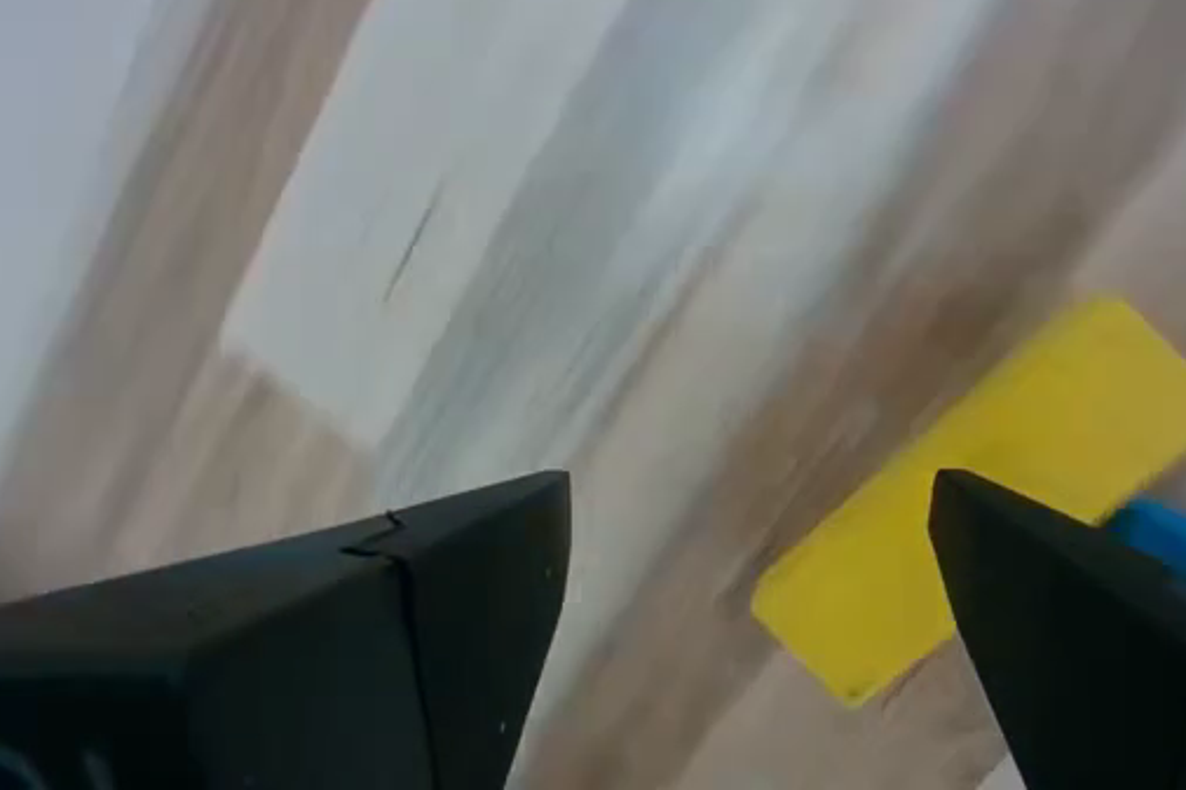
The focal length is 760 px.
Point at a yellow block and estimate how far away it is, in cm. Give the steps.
Position in the image: (1093, 406)
Endpoints: (787, 644), (1170, 347)
Apparent span = sqrt((1170 - 787)^2 + (644 - 347)^2) = 485 px
Real span: about 7.6 cm
Depth = focal length * real span / apparent span = 760 * 7.6 / 485 = 11.9 cm
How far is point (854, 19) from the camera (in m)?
0.13
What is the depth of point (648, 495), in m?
0.15
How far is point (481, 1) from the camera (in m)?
0.14
